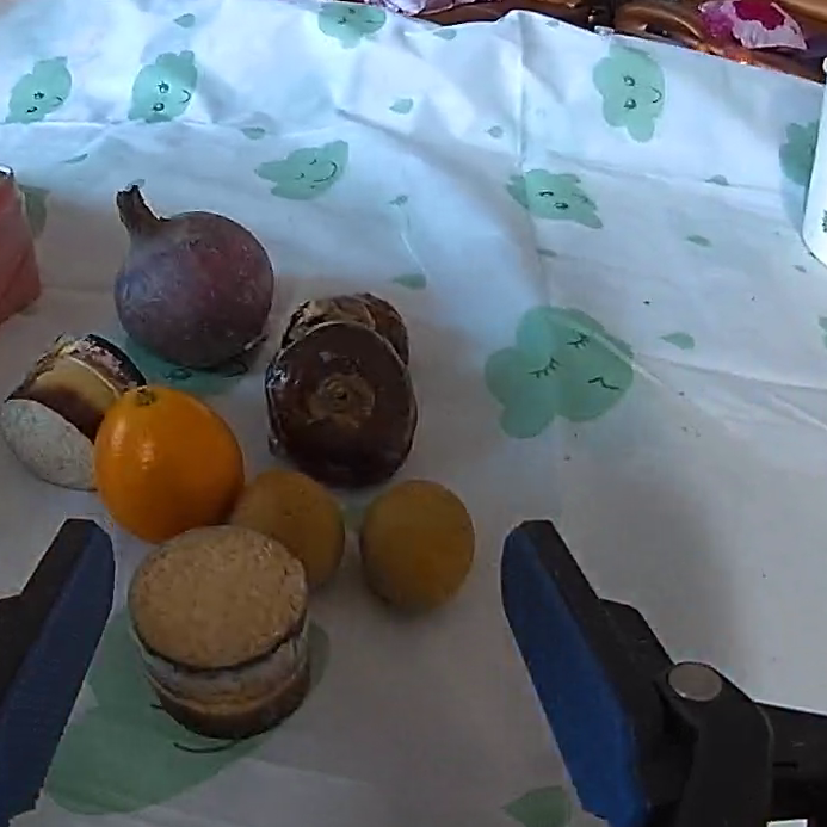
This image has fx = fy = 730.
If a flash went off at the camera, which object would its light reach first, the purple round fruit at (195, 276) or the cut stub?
The cut stub
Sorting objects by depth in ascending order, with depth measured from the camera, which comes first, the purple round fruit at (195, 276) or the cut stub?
The cut stub
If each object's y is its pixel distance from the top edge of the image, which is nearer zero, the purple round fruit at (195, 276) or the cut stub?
The purple round fruit
